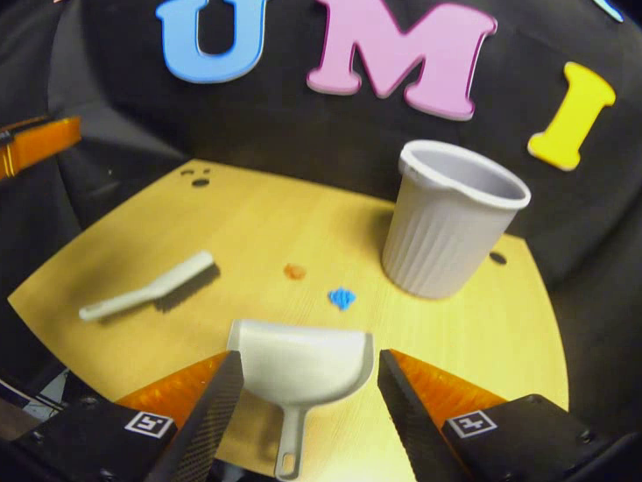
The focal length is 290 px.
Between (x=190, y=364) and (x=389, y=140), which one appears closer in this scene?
(x=190, y=364)

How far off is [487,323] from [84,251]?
2.834 ft

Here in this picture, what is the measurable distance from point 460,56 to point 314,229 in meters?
0.541

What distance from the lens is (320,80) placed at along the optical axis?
517 millimetres

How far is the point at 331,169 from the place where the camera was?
28.04 inches

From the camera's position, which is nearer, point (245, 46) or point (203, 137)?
point (245, 46)

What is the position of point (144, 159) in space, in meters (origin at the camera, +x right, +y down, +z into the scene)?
(-0.580, -0.300, 0.751)

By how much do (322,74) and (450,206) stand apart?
1.375 feet

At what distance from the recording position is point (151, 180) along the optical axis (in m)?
0.816

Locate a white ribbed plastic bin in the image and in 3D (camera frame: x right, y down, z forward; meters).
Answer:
[450,219], at (0.186, -0.034, 0.370)

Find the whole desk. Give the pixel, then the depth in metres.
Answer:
(240,219), 0.635 metres

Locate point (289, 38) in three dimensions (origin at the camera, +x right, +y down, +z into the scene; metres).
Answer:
(-0.064, -0.496, 0.451)

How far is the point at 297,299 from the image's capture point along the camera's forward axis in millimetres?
469

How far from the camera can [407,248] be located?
461mm

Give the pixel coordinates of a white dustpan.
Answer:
(299,368)

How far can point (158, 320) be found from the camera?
0.386 meters

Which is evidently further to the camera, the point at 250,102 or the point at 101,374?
the point at 250,102

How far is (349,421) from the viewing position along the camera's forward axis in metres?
0.296

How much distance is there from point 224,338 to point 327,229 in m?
0.364

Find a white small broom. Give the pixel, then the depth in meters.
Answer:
(153,291), 0.363 meters

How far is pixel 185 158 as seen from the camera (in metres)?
0.816
